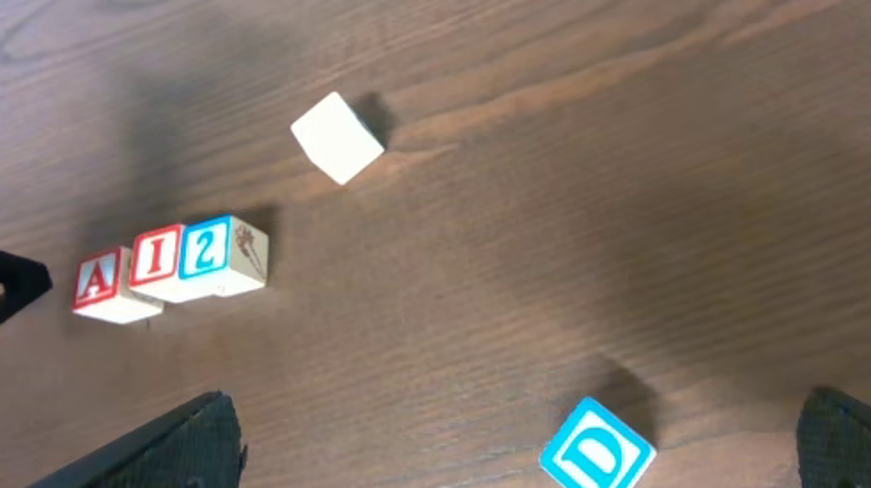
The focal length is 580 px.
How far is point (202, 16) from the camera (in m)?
0.401
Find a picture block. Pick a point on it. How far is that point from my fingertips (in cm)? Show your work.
Where the fingertips would meet: pixel (508, 436), depth ≈ 9.5 cm
Picture block: pixel (108, 301), depth ≈ 28.9 cm
Ahead = object depth − fingertip depth = 28.9 − 9.5 = 19.4 cm
Right of the fingertips ≈ -20.3 cm
Down from the fingertips ≈ 0.4 cm
Straight-line distance = √(ahead² + right² + down²) = √(19.4² + (-20.3)² + 0.4²) = 28.1 cm
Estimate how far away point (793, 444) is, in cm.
21.0
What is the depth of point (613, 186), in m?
0.268
